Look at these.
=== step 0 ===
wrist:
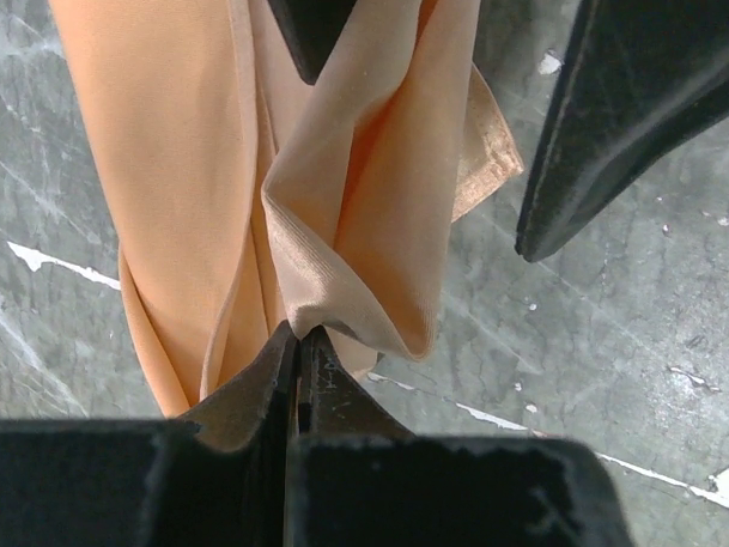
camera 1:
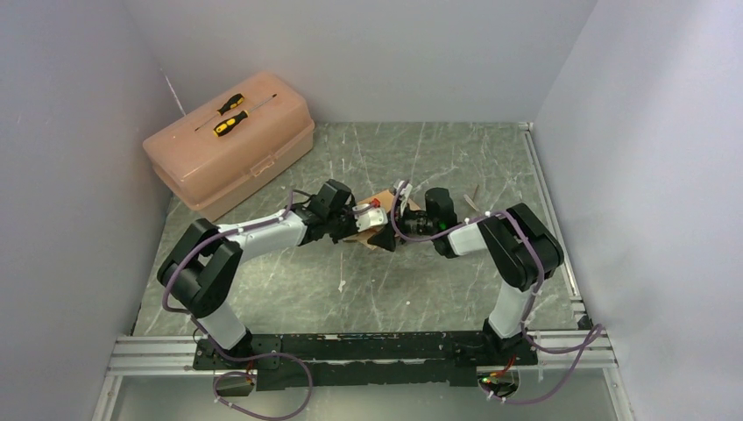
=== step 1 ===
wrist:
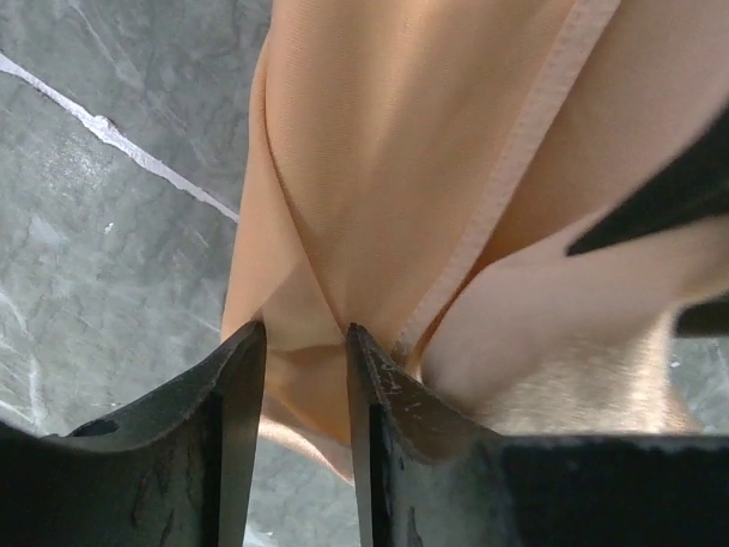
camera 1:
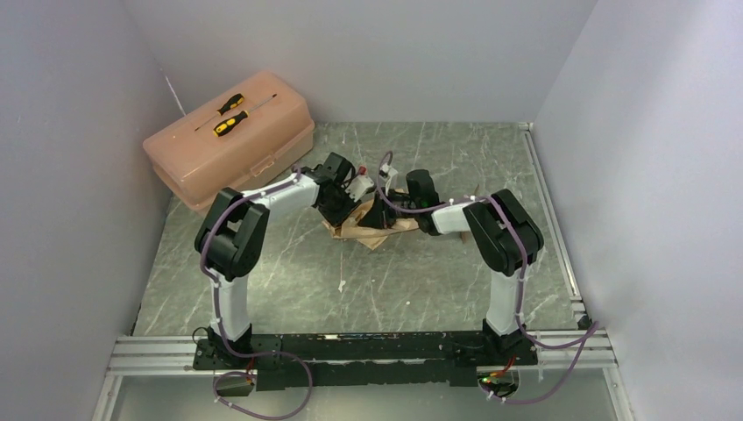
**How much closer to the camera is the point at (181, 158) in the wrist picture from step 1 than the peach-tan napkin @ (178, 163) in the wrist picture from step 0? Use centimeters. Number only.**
4.9

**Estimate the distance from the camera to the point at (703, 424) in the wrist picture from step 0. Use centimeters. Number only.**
17.0

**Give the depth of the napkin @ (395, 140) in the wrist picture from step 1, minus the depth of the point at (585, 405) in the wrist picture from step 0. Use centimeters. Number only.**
-5.3

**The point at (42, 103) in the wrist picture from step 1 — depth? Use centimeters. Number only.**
12.7

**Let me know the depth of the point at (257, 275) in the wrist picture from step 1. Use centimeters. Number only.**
13.8

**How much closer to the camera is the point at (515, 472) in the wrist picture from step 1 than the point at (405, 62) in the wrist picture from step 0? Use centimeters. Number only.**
9.3

